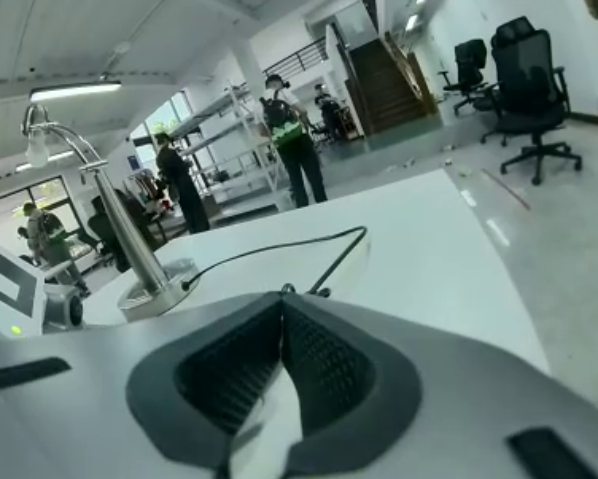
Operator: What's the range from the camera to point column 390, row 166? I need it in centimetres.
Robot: 290.2 cm
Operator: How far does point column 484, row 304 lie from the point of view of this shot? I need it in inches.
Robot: 6.0 in
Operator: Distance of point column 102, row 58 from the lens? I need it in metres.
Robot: 1.754 m
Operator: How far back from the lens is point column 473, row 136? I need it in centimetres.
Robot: 230.7 cm
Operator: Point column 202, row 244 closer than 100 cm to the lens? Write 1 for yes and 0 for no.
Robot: 1
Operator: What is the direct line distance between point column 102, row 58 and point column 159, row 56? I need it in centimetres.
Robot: 85.2 cm
